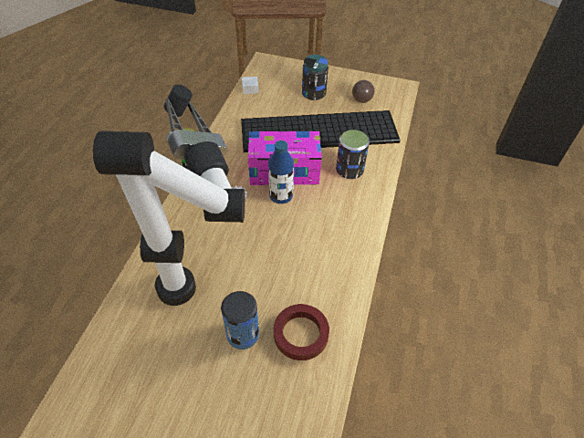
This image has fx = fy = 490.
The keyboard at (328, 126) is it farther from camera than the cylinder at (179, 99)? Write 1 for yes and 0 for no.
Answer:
1
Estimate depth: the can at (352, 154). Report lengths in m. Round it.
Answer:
1.2
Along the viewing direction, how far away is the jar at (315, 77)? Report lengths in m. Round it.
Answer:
1.4
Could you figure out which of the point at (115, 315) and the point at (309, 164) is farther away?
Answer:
point at (309, 164)
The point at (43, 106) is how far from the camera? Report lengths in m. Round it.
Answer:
2.5
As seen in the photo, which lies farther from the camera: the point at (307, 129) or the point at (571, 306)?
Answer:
point at (571, 306)
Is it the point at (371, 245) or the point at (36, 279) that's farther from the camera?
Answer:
point at (36, 279)
